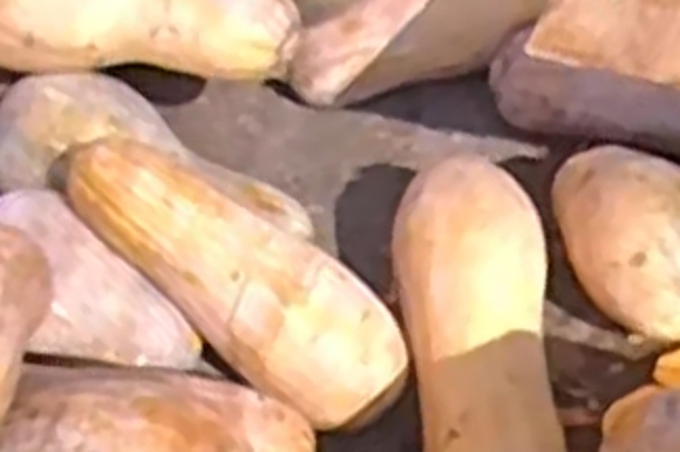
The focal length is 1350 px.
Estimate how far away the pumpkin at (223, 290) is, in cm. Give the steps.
Edges: (78, 145), (391, 401)
Real span ≈ 34.1 cm
Span in pixels = √((391 − 78)² + (401 − 145)²) = 404 px
Depth = focal length × real span / span in pixels = 1350 × 34.1 / 404 = 113.9 cm
